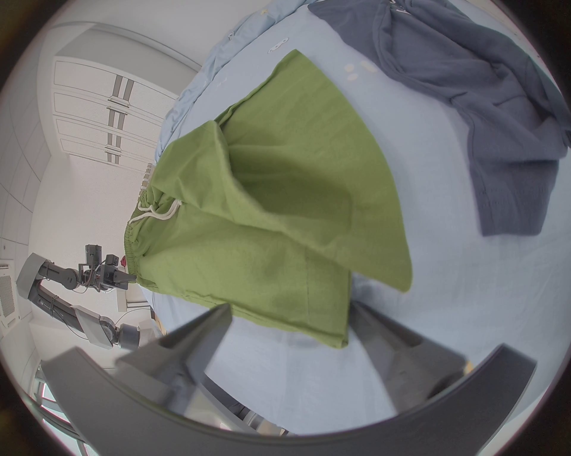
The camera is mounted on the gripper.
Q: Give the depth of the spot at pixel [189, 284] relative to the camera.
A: 173mm, roughly.
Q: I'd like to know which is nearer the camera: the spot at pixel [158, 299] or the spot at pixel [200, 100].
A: The spot at pixel [158, 299].
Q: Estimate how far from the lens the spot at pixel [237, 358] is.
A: Roughly 125mm.
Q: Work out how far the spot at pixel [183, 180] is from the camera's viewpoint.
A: 175mm.
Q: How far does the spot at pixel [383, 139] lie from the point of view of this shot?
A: Its depth is about 77mm.
